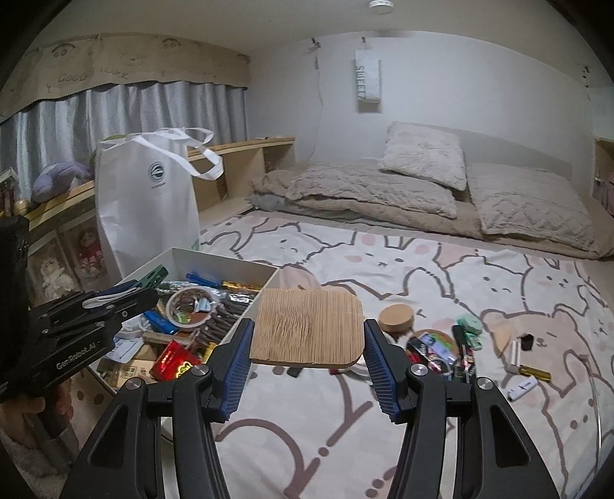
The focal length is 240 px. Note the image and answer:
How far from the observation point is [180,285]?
39.3cm

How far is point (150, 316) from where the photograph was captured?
325 millimetres

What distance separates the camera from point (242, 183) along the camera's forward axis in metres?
1.117

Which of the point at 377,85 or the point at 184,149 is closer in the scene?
the point at 184,149

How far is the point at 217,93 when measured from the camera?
0.986 meters

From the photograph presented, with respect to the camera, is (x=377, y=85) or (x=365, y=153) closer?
(x=377, y=85)

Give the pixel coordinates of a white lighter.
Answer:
(522,390)

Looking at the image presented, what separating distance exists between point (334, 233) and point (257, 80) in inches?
46.59

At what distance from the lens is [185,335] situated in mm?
316

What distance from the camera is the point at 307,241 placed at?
73.2 centimetres

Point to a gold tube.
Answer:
(535,371)

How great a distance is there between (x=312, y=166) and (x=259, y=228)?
0.405 metres

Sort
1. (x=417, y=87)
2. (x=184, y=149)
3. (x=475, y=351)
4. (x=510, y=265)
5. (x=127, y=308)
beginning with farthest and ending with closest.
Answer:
1. (x=417, y=87)
2. (x=510, y=265)
3. (x=184, y=149)
4. (x=475, y=351)
5. (x=127, y=308)

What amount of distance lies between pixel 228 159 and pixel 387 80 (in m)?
0.929

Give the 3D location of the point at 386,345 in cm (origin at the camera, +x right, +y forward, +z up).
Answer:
(3.3, 9.4, -3.5)

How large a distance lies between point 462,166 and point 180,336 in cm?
112.8

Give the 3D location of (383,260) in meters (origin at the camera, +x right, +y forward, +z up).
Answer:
(0.200, 0.620, 0.010)

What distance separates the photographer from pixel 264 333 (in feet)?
0.360

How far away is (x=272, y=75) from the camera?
108.9 centimetres
